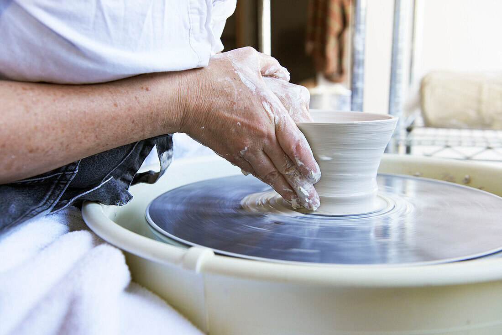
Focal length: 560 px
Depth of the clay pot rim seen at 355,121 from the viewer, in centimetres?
56.6 cm
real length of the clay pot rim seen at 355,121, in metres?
0.105 m
